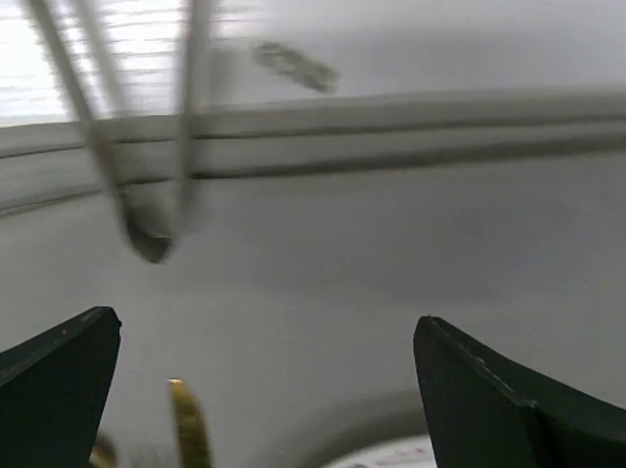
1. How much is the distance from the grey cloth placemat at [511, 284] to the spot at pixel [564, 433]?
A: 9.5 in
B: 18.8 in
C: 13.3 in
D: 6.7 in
D
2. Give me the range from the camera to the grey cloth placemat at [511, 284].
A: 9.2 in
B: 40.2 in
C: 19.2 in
A
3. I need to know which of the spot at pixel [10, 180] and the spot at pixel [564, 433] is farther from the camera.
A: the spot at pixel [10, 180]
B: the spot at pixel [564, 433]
A
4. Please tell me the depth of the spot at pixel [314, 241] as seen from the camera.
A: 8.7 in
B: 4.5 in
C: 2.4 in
A
